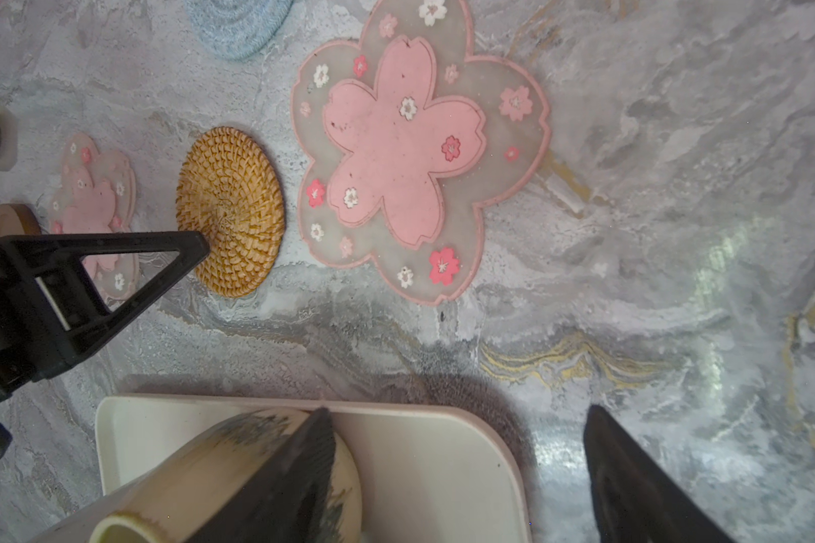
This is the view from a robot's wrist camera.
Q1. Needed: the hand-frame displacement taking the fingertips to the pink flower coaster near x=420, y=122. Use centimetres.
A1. About 1.5 centimetres left, 5.6 centimetres up and 11.7 centimetres forward.

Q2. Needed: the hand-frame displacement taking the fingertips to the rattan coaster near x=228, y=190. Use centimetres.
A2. About 15.0 centimetres left, 0.8 centimetres up and 15.7 centimetres forward.

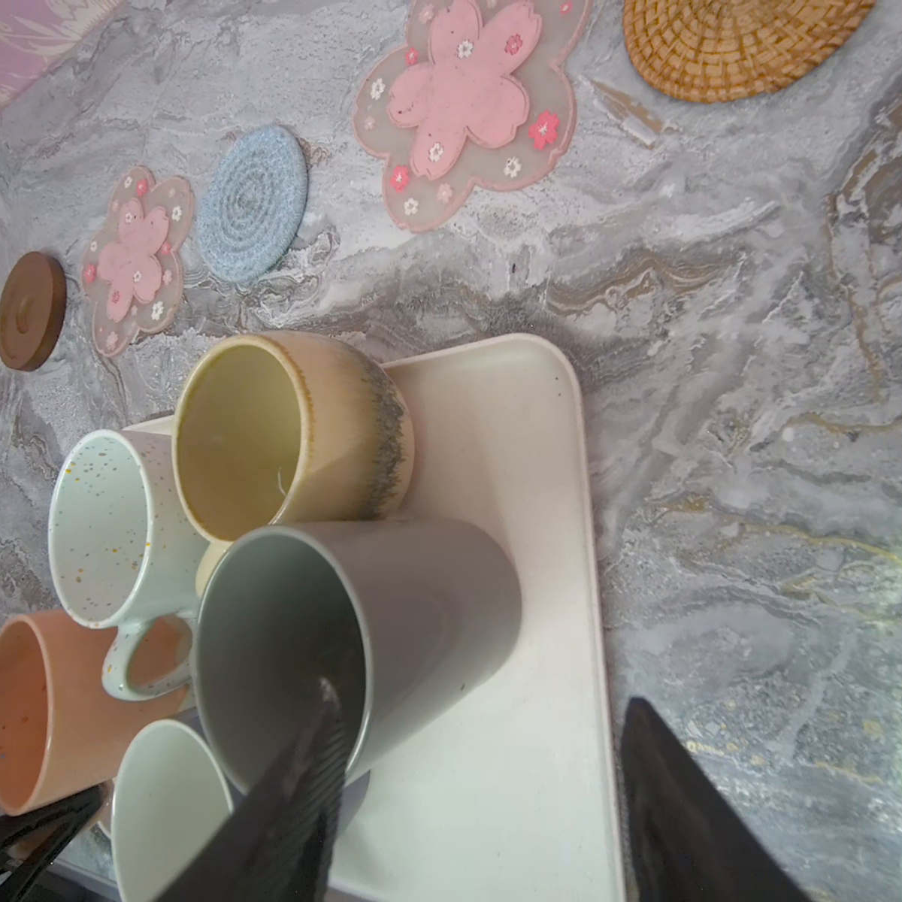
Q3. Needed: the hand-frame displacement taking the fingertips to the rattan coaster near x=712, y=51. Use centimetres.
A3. About 10.8 centimetres right, 13.1 centimetres up and 21.3 centimetres forward.

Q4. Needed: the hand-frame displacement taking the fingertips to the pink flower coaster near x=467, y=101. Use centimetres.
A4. About 0.2 centimetres left, 11.9 centimetres up and 27.6 centimetres forward.

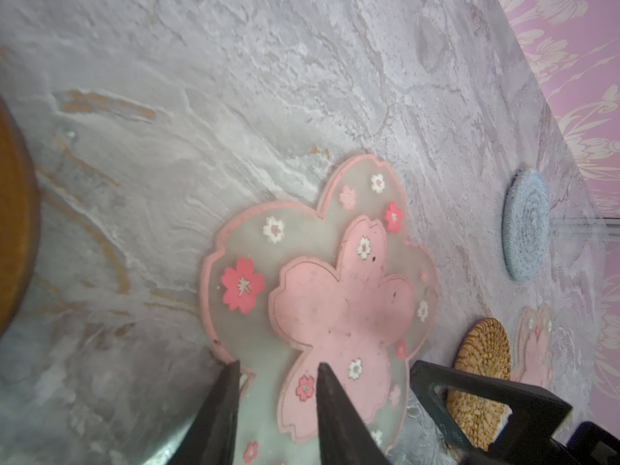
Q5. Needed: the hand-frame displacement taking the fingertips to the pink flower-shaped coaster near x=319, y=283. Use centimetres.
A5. About 1.9 centimetres right, 1.5 centimetres up and 3.1 centimetres forward.

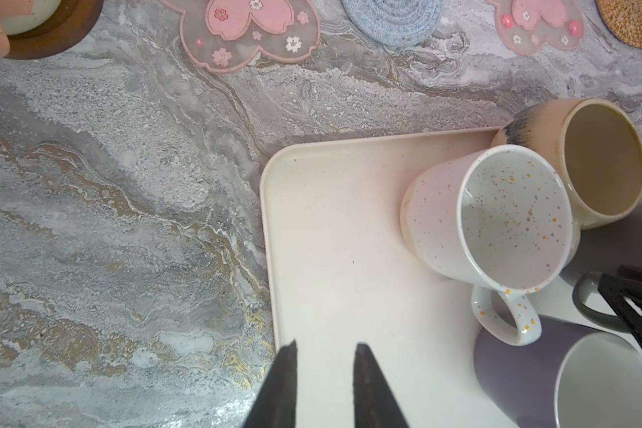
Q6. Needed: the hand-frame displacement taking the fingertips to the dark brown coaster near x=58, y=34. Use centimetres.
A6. About 19.5 centimetres left, 6.5 centimetres up and 20.1 centimetres forward.

